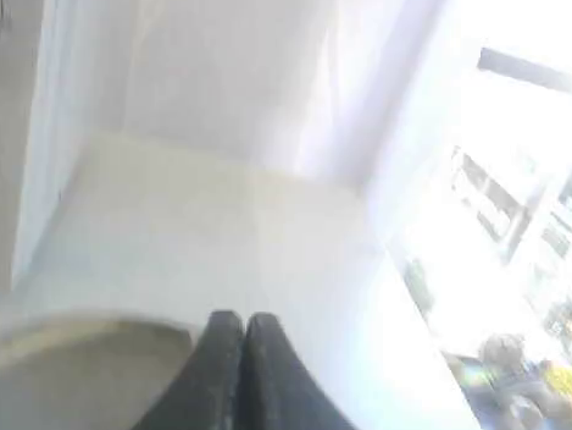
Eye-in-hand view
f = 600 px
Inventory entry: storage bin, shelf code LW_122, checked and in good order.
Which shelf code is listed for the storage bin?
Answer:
The shelf code listed is LW_122.
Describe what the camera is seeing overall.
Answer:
The view is blurry and very bright, showing a pale, flat surface with whitish upright surfaces around it. Dark gripper fingers point in from the bottom edge, next to a curved pale rim. On the right is an overexposed area with some blurry, cluttered shapes.
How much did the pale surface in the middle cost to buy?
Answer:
Can't tell from the photo.
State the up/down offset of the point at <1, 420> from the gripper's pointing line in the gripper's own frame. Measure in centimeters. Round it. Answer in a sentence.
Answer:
Aligning the fingers with the point at <1, 420>, as seen in the wrist camera, takes a vertical move of 15 cm down.
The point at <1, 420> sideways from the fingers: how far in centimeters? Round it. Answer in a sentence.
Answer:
Taken left-right from the claw, the point at <1, 420> is located 12 cm left.
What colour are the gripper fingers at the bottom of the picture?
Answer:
They are dark grey, close to black.
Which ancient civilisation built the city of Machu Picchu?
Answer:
Machu Picchu was built by the Inca, in the 15th century.
